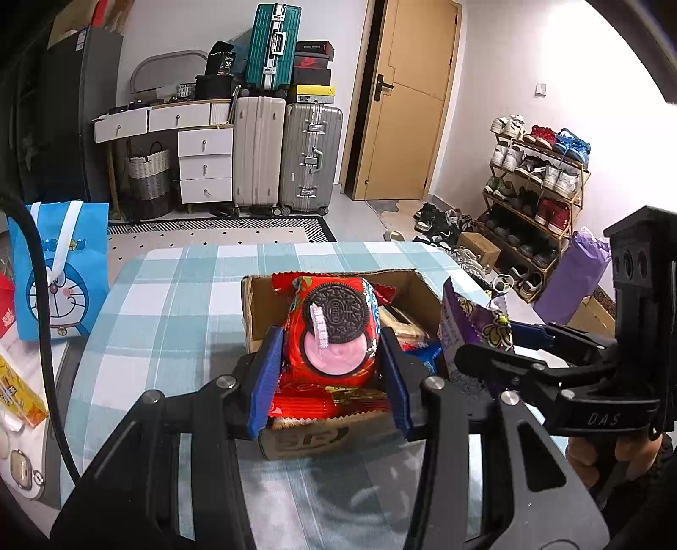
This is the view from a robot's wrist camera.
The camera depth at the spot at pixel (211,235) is 176 cm.
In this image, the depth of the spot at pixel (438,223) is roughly 241 cm.
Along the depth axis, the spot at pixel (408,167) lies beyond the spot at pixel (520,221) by 120 cm.
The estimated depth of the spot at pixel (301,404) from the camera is 10 cm.
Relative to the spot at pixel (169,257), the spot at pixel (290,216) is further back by 163 cm.
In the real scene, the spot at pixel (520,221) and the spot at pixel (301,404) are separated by 245 cm, point to point.
